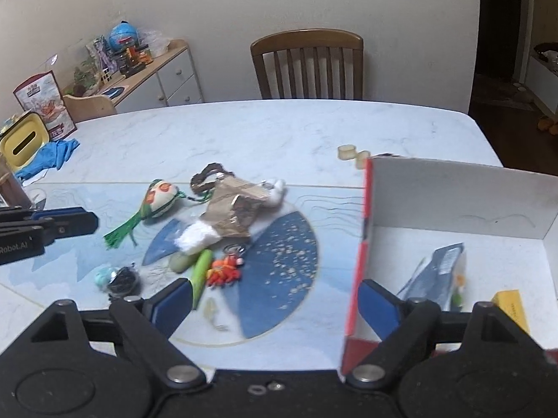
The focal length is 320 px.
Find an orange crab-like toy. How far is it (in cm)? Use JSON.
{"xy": [226, 271], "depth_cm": 37.2}
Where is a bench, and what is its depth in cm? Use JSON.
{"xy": [284, 134], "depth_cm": 59.7}
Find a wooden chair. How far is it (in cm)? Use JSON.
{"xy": [303, 66], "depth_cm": 121.4}
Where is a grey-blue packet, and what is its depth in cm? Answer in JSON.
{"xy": [437, 275], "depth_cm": 27.4}
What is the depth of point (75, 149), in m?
0.74
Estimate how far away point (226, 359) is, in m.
0.30
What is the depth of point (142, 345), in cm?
6.5
